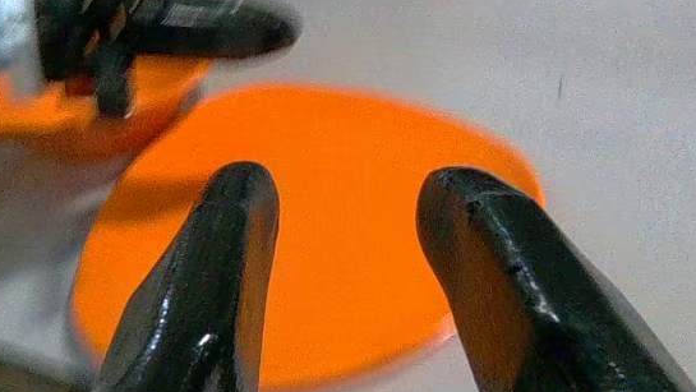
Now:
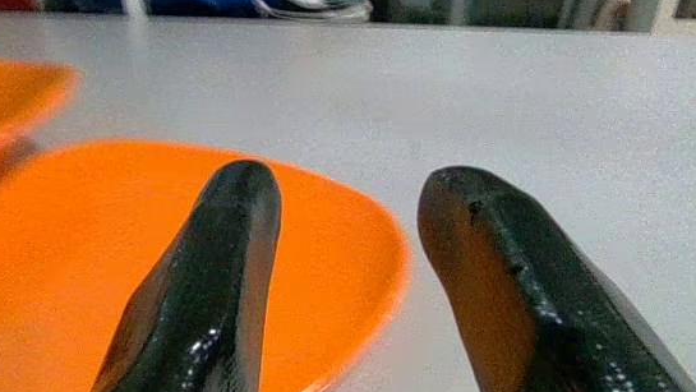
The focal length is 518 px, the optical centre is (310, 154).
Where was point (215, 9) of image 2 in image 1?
out of view
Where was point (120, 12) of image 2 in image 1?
out of view
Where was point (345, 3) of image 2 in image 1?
out of view
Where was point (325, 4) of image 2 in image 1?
out of view
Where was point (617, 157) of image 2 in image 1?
out of view
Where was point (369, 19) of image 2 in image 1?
out of view
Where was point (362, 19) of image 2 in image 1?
out of view
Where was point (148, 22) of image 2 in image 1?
out of view
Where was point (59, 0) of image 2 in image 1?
out of view
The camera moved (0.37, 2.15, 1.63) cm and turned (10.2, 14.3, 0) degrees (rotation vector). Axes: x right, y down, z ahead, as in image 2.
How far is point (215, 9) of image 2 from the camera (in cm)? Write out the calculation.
Same point in image 1: out of view, so can't triangulate
Depth by eye ≈ 82.7 cm
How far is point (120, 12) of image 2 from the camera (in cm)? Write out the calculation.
Same point in image 1: out of view, so can't triangulate
Depth by eye ≈ 80.3 cm
